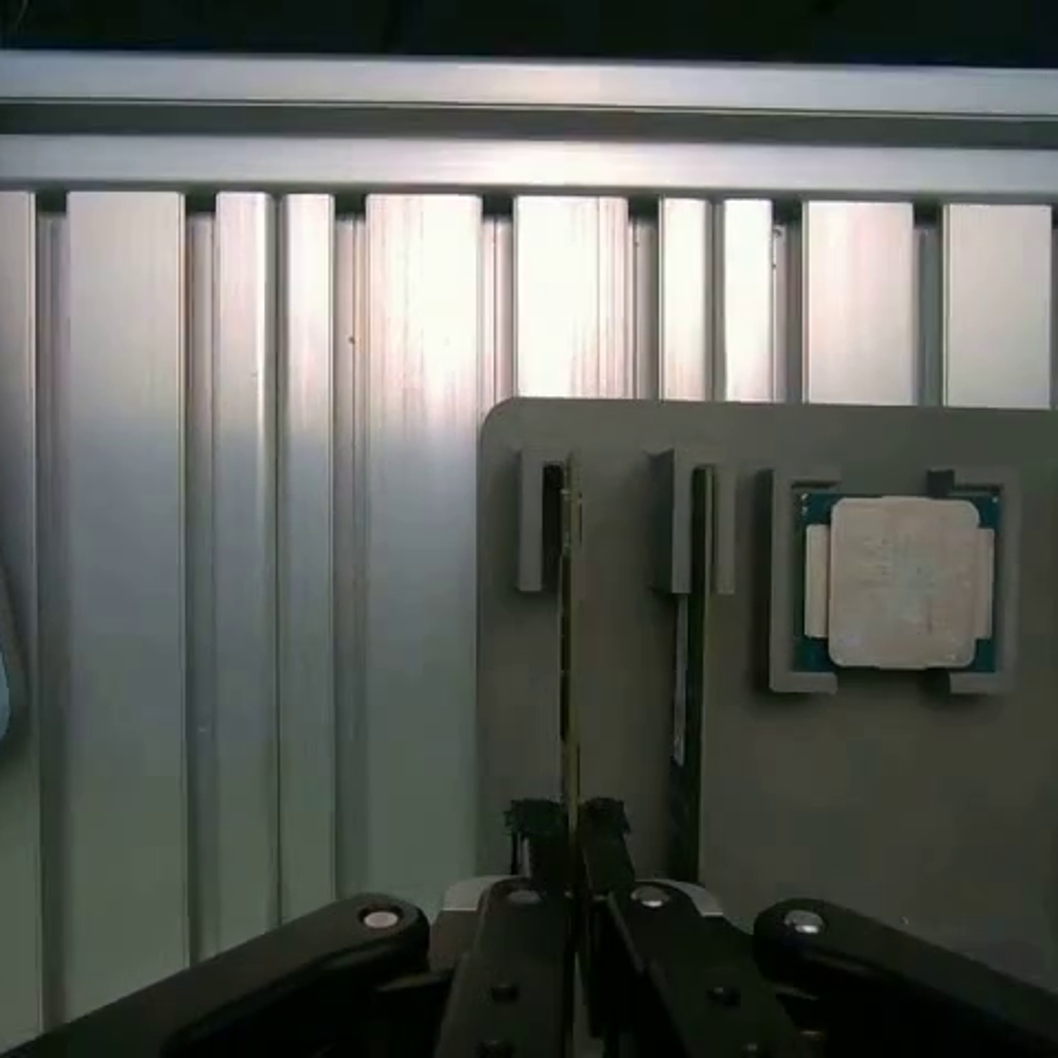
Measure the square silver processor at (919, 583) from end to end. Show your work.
Physical size ~ 4.8 cm
Endpoints: (807, 583), (990, 583)
Size in pixels = 990 - 807 = 183 px
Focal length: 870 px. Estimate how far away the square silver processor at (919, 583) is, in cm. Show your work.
Depth = focal length * physical size / size in pixels = 870 * 4.8 / 183 = 22.8 cm
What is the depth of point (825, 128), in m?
0.240
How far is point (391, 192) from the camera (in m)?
0.238
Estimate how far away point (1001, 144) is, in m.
0.244
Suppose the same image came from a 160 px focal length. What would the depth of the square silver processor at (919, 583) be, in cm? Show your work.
Depth = focal length * physical size / size in pixels = 160 * 4.8 / 183 = 4.2 cm
